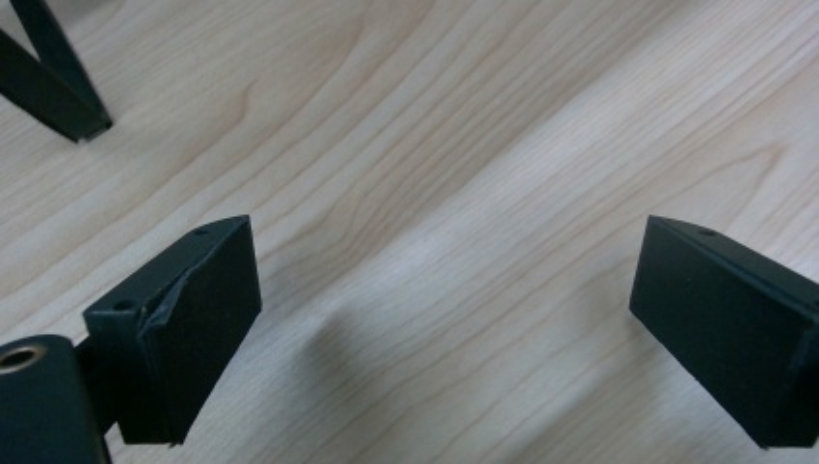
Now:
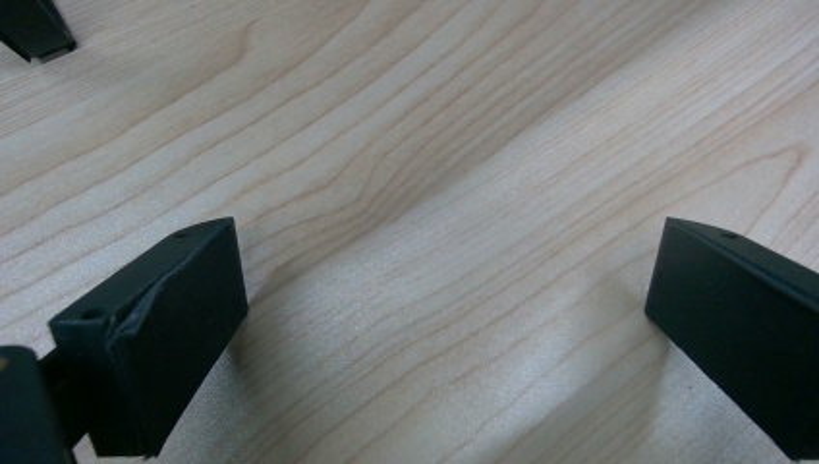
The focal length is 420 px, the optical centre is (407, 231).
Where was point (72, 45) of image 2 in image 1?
[109, 124]
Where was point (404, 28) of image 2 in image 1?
[383, 72]
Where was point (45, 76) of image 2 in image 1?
[90, 153]
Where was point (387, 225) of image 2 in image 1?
[369, 259]
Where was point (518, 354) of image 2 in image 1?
[487, 371]
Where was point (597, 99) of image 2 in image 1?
[566, 119]
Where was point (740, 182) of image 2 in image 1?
[711, 189]
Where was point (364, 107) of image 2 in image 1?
[348, 151]
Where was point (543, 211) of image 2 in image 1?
[512, 235]
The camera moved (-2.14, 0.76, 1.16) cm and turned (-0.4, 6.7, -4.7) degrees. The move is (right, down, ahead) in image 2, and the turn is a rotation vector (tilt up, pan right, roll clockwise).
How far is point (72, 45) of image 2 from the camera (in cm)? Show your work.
In image 1: (109, 124)
Lens distortion: small
With the camera's turn undone = (109, 124) rotated by (0.4, -6.7, 4.7) degrees = (39, 82)
Shift in y = 82 - 45 = 37 px
Pixels from centre = 82 - 231 = -149 px
Depth = (focal length * move down - pixels from centre * move ahead) / shift = (420 * 0.76 - (-149) * 1.16) / 37 = (319.2 - (-172.84)) / 37 = 492.04 / 37 = 13.3 cm
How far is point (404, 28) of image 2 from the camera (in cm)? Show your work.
In image 1: (383, 72)
Lens distortion: small
With the camera's turn undone = (383, 72) rotated by (0.4, -6.7, 4.7) degrees = (347, 63)
Shift in x = 347 - 404 = -57 px
Pixels from centre = 347 - 407 = -60 px
Depth = (focal length * move right - pixels from centre * move ahead) / shift = (420 * (-2.14) - (-60) * 1.16) / (-57) = (-898.8 - (-69.6)) / (-57) = -829.2 / (-57) = 14.5 cm
